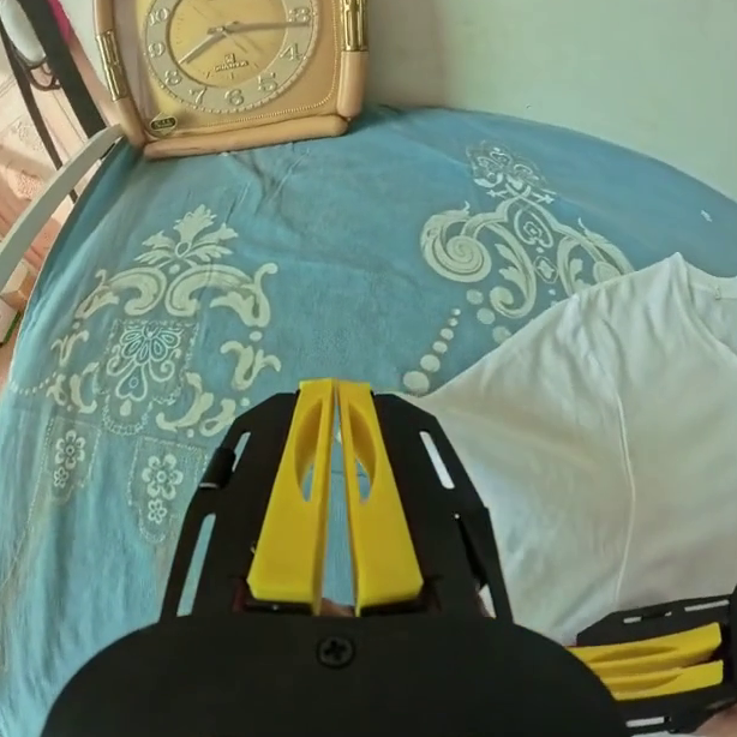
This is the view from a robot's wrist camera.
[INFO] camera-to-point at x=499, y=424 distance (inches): 11.7
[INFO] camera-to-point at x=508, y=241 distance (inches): 15.6
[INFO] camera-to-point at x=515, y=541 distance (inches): 9.9
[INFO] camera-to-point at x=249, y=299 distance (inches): 14.4
